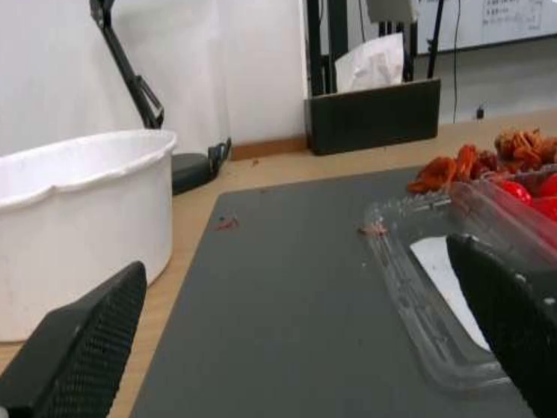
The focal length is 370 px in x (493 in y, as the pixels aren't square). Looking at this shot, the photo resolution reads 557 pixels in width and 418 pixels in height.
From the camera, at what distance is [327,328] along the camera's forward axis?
0.248 meters

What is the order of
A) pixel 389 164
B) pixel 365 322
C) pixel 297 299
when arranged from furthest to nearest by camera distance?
pixel 389 164 > pixel 297 299 > pixel 365 322

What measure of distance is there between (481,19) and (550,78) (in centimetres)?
82.6

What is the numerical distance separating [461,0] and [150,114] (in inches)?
94.18

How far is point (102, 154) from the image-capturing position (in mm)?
433

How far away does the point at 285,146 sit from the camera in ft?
2.397

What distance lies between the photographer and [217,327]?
265 mm

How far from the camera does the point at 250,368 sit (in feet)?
0.737

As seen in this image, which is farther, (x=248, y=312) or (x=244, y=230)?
(x=244, y=230)

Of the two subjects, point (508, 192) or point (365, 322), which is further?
point (508, 192)

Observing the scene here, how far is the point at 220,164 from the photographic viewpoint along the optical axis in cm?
67.0

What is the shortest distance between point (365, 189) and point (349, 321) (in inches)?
9.67

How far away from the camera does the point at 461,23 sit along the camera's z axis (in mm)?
2401

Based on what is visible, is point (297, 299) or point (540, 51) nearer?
point (297, 299)

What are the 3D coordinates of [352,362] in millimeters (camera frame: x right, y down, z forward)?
(44, 69, 217)

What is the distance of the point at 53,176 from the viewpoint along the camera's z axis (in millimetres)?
417

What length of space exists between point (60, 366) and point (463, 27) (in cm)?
278.1

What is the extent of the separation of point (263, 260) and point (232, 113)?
1.358 ft

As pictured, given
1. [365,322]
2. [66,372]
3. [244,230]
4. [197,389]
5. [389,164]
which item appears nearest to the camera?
[66,372]

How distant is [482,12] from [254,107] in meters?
2.288

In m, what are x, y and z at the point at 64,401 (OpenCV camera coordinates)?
(-0.046, 0.031, 0.075)

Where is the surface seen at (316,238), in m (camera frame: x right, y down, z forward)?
(0.038, 0.023, 0.371)

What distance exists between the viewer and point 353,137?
65.8 centimetres
